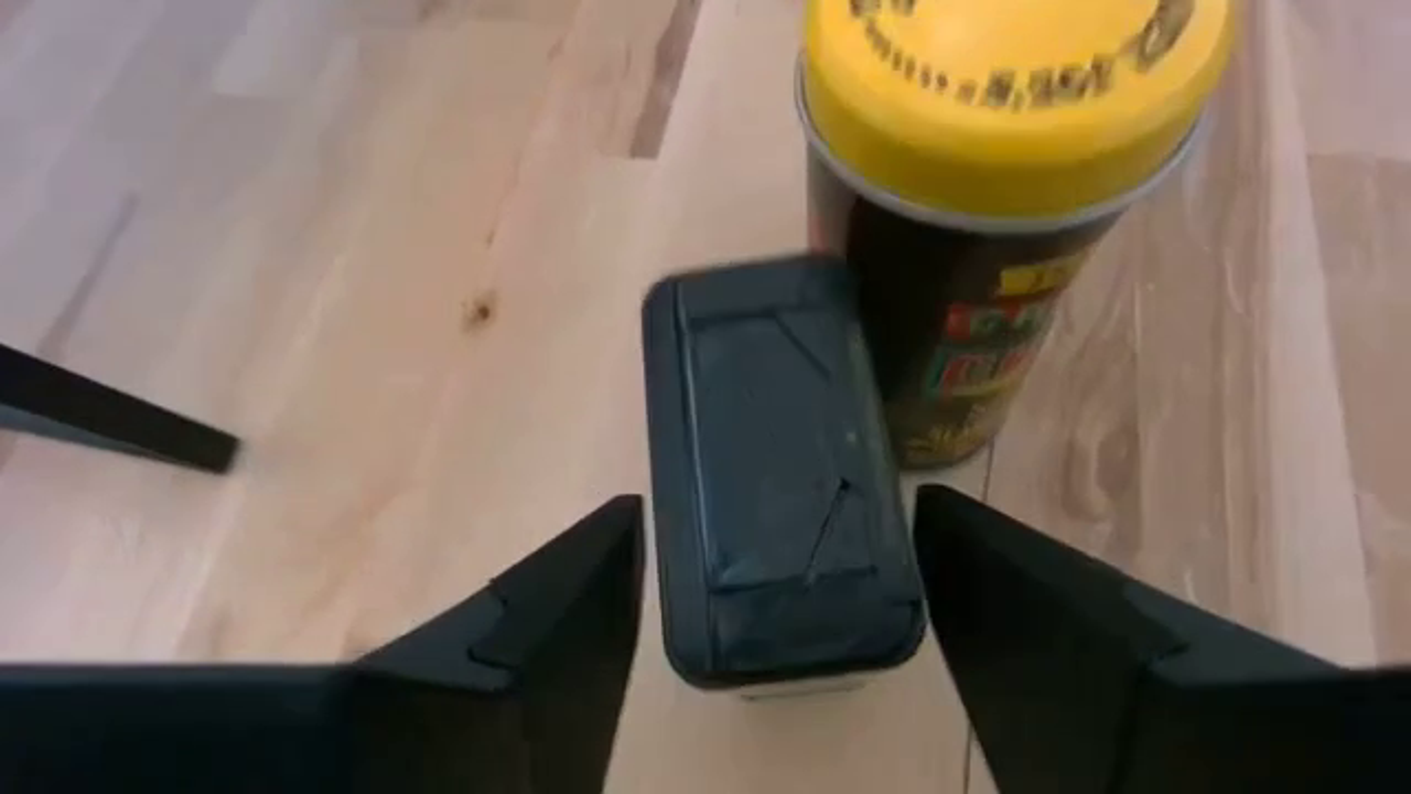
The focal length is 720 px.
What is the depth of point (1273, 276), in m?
0.178
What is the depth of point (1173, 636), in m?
0.061
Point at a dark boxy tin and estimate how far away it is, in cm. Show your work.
Pixel: (783, 477)
Endpoints: (760, 261), (800, 681)
Size in pixels = √((800 - 760)² + (681 - 261)²) = 422 px
True size ≈ 5.7 cm
Depth = focal length × true size / size in pixels = 720 × 5.7 / 422 = 9.7 cm
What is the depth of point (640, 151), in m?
0.218
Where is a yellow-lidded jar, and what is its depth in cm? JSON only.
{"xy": [1004, 199], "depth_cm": 8.0}
